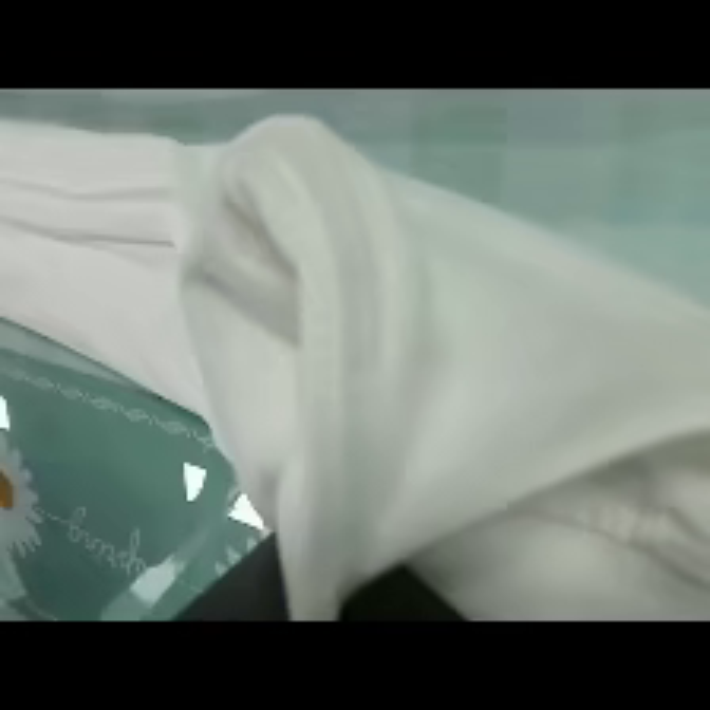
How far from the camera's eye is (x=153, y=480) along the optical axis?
19.48 inches

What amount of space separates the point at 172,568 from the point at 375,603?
394 millimetres

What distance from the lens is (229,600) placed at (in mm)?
138

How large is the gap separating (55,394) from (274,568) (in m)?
0.430

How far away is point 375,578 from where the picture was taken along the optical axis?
15.0 centimetres

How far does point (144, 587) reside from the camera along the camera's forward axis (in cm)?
53.8

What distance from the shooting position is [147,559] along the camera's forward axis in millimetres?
526

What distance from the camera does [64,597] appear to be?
61.9cm

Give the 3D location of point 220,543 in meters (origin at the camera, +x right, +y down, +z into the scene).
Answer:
(-0.057, 0.096, 0.468)

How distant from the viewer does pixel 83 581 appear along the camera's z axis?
0.592 m

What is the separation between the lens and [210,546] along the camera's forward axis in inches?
18.72

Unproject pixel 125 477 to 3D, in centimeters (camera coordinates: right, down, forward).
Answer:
(-13.0, 5.8, 51.5)

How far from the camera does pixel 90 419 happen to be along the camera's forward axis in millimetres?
522

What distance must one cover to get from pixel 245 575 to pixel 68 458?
1.446 ft

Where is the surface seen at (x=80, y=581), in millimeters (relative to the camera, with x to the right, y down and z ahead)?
(-186, 152, 595)

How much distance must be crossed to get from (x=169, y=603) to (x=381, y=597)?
41.4 centimetres
